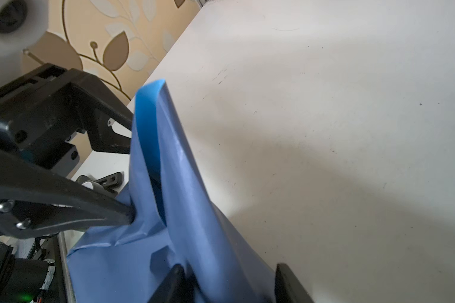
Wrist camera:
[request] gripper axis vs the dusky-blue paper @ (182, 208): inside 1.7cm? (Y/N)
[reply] N
